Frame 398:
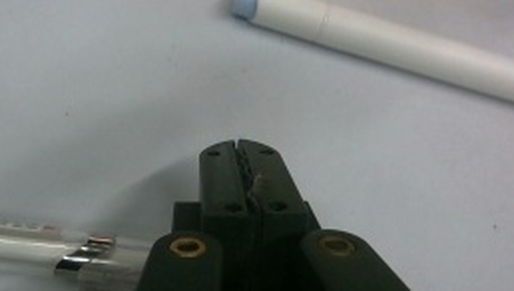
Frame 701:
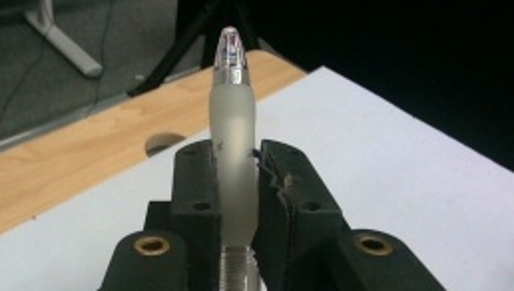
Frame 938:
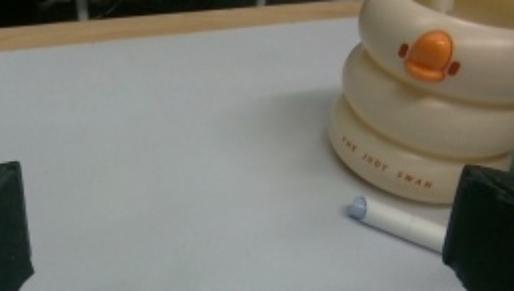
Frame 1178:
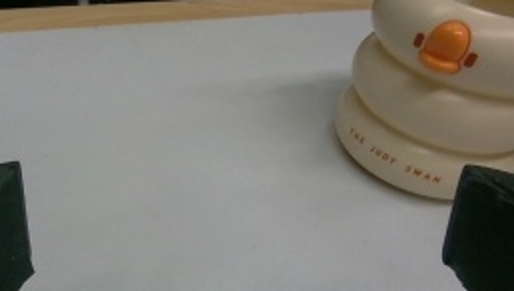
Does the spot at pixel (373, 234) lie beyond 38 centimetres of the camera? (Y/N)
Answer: N
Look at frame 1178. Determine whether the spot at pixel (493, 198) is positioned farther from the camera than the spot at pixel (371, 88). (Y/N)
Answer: N
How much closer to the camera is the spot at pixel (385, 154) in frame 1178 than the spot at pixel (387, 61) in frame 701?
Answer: 66.8 centimetres
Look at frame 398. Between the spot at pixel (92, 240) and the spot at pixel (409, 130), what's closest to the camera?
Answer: the spot at pixel (92, 240)
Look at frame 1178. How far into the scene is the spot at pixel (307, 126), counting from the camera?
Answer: around 28.8 centimetres
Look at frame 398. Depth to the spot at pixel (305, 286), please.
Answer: around 7.1 centimetres
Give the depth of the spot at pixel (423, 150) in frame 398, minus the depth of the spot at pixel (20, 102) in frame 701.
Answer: -116.7 centimetres
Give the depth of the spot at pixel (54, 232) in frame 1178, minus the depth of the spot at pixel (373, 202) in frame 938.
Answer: -4.7 centimetres
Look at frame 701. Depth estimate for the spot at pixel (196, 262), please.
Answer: around 7.5 centimetres
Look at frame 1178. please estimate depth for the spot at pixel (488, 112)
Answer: around 21.3 centimetres
